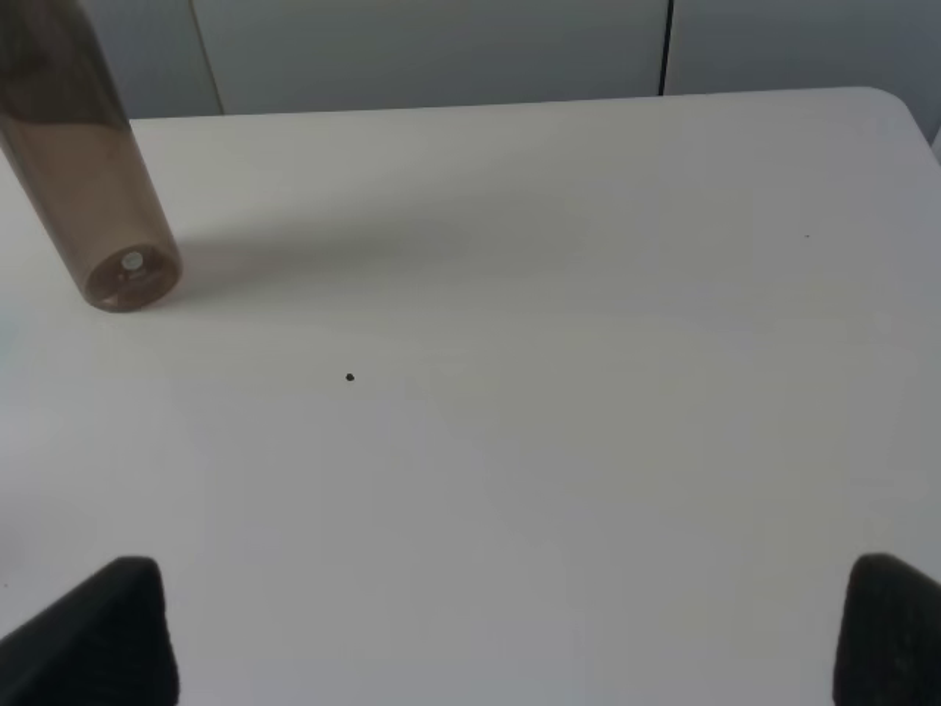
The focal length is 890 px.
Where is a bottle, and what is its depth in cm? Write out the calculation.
Pixel: (91, 177)
Opposite edges: (17, 175), (130, 131)
Apparent span = √((130 - 17)² + (175 - 131)²) = 121 px
True span ≈ 6.1 cm
Depth = focal length × true span / apparent span = 890 × 6.1 / 121 = 44.9 cm
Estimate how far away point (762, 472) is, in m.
0.44
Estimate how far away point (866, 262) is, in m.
0.54
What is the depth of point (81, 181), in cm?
47.3
